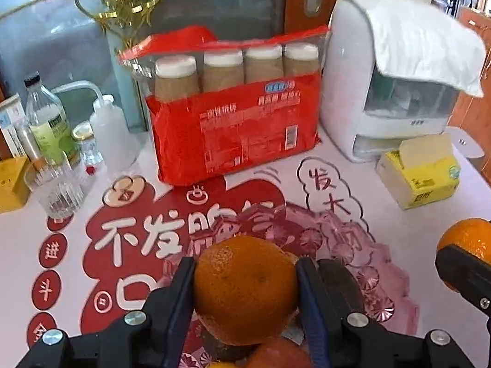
**Which way should I slide the picture under the crop box to centre the yellow tissue box at <422, 173>, left or right?**
left

**If the left arm grips the small orange fruit at <244, 283> across its width and the right arm grips the yellow tissue box at <422, 173> the same way, which arm's gripper is open narrower, left arm or right arm?**
left arm

